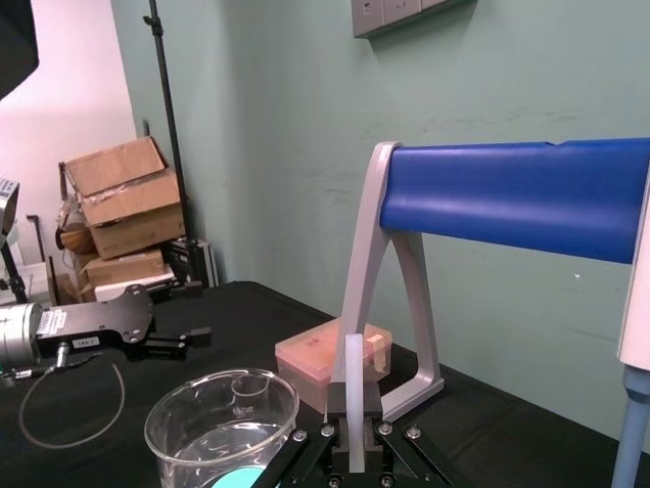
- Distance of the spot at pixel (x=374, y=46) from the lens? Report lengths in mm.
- 830 mm
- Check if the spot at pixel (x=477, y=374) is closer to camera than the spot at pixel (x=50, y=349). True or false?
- false
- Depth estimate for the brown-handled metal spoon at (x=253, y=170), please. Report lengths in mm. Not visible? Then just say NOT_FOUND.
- NOT_FOUND
